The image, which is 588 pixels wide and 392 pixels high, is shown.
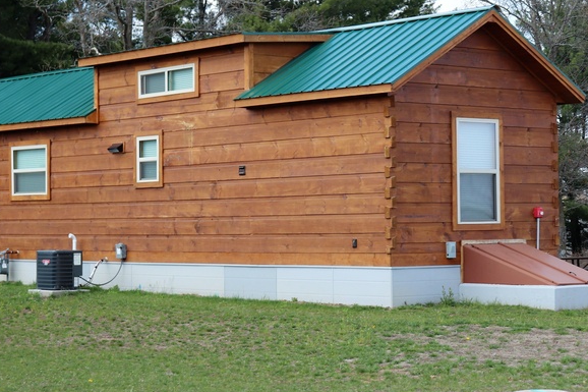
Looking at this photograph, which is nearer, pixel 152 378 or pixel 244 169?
pixel 152 378

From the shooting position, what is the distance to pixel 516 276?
16.2 m

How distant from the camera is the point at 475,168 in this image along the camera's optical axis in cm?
1717

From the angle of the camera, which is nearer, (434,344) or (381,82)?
(434,344)

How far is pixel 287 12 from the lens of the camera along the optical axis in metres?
35.4

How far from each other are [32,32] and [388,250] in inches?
825

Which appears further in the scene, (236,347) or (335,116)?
(335,116)

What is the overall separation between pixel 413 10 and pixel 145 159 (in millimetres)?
20575

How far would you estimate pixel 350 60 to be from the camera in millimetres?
17300

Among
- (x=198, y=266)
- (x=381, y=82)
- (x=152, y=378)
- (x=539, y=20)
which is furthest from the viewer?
(x=539, y=20)

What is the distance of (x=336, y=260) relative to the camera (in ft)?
54.8

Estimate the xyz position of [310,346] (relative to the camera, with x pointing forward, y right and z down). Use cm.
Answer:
(1303, 18, 167)

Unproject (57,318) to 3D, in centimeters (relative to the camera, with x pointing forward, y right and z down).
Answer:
(1642, -333, 172)

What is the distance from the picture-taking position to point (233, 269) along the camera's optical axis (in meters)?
18.0

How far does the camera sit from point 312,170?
55.5ft

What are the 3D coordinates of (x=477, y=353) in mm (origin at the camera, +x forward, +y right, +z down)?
(12237, 1899, 1632)

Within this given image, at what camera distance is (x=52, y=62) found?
107 feet

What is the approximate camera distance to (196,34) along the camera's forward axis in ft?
110

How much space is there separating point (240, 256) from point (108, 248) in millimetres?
3143

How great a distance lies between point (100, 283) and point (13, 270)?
239 cm

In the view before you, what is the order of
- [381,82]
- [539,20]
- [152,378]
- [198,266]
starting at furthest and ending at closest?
[539,20], [198,266], [381,82], [152,378]

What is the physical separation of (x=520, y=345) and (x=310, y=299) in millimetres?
4891

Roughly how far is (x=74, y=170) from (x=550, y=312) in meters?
9.08
